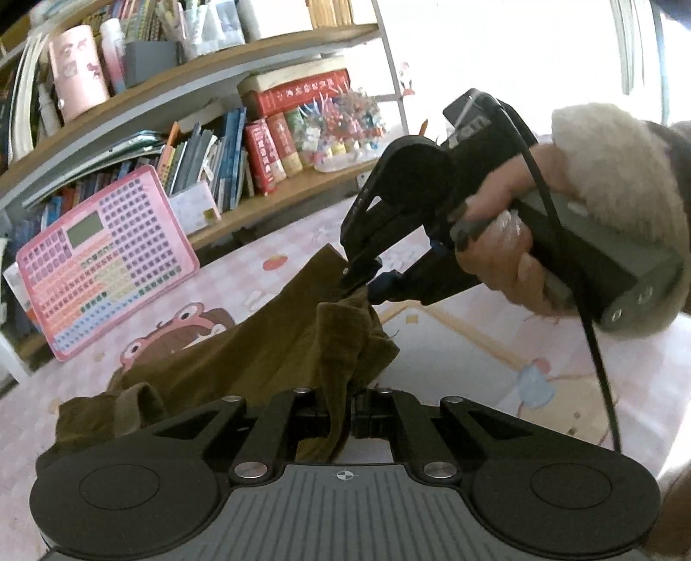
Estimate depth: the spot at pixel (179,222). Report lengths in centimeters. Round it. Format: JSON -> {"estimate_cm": 51}
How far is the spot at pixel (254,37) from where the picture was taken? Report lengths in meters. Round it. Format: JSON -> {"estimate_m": 0.38}
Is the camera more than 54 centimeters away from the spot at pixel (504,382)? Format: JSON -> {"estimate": false}
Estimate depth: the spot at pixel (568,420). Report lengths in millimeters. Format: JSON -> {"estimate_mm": 175}
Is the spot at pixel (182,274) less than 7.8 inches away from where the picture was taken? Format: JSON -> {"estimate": false}
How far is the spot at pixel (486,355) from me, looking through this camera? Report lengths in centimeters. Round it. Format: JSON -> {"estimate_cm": 24}
